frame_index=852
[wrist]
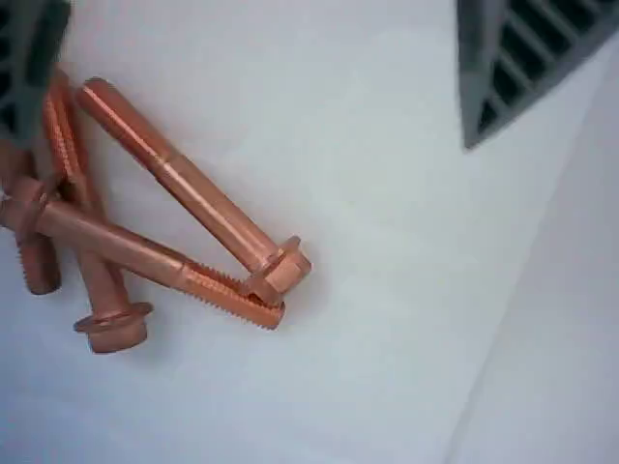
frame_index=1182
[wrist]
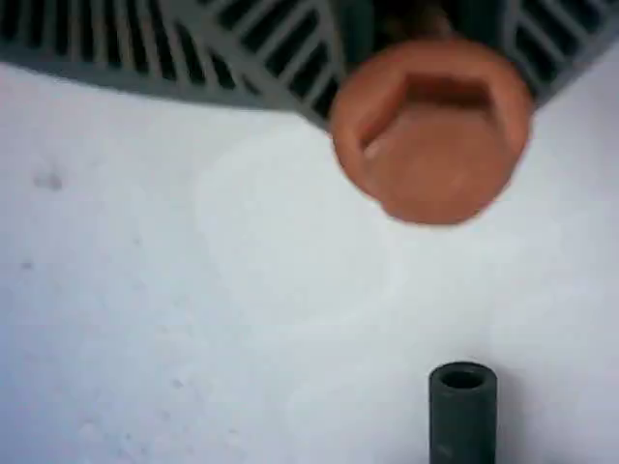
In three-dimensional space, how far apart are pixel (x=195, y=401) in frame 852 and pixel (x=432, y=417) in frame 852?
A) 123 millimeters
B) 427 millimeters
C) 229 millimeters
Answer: A
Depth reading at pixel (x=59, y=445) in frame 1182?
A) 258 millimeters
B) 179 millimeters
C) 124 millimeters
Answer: B
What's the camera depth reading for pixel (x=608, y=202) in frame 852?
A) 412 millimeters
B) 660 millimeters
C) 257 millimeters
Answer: C
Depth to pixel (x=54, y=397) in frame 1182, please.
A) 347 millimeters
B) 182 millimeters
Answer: B
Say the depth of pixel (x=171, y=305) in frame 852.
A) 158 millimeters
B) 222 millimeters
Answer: B
